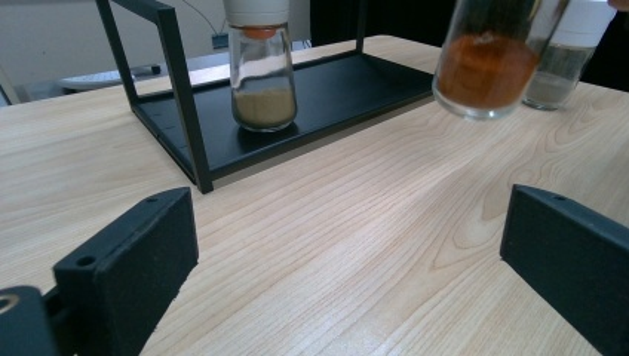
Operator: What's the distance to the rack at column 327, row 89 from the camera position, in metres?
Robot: The depth is 0.477 m.
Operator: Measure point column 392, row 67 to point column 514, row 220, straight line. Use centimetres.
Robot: Straight line: 53.5 cm.
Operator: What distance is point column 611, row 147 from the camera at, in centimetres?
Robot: Its depth is about 38.9 cm.
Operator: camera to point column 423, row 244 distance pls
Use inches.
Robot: The camera is 9.9 in from point column 423, row 244.
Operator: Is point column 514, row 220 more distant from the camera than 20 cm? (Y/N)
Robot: N.
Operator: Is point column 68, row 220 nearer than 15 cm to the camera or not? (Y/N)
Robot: N.
